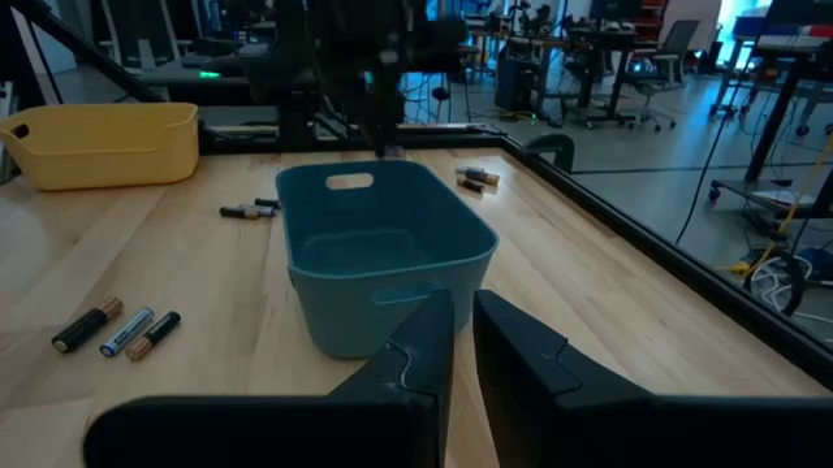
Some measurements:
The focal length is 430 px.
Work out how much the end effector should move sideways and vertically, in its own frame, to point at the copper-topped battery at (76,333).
0.251 m to the left, 0.110 m down

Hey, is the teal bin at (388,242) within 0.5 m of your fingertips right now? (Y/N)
Y

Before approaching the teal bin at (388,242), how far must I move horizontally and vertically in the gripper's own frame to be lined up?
0.044 m to the left, 0.102 m down

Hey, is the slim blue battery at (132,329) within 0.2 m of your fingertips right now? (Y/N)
N

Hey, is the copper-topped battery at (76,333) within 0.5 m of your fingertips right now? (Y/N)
Y

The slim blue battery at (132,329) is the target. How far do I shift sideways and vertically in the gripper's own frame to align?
0.219 m to the left, 0.114 m down

